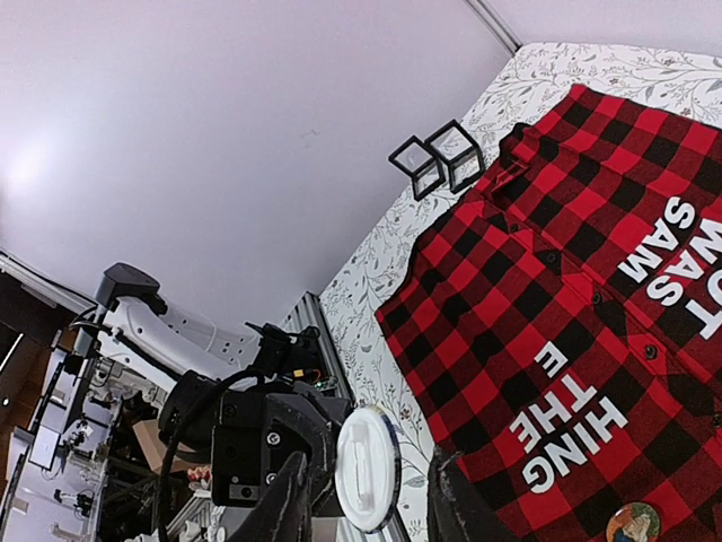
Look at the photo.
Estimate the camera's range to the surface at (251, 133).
672 millimeters
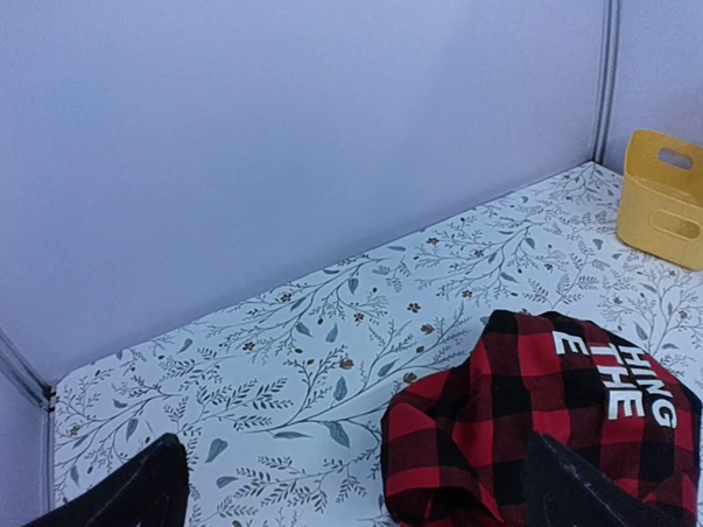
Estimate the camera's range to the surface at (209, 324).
515 millimeters
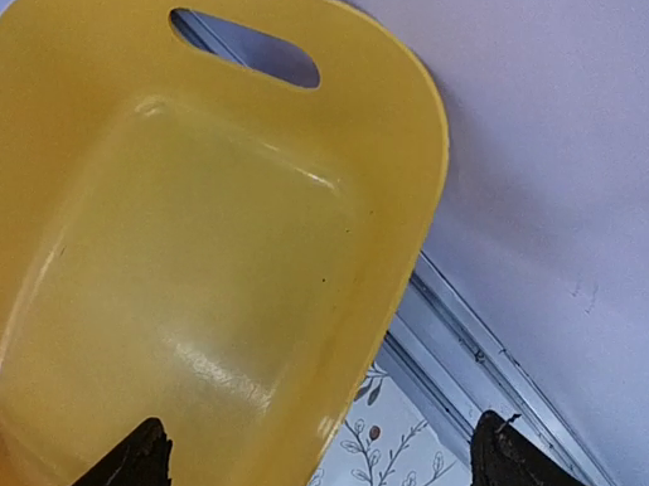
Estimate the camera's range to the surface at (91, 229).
234 millimeters
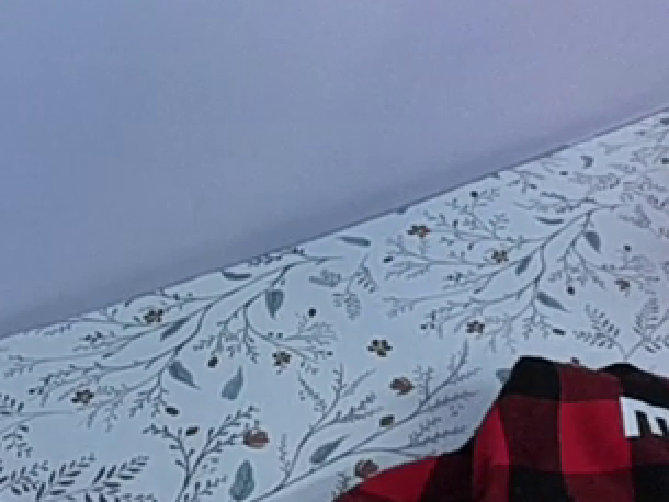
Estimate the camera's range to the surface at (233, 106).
550 millimeters
